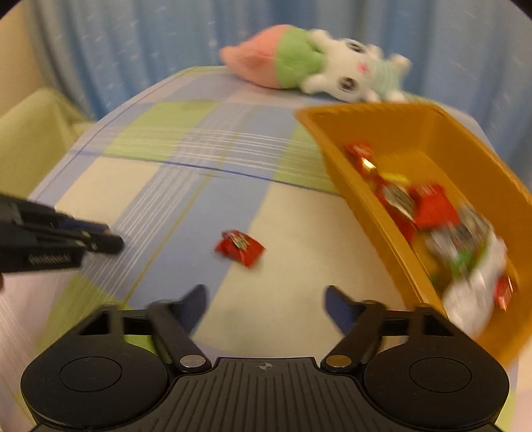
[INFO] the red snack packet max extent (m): 0.035
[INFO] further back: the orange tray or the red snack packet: red snack packet
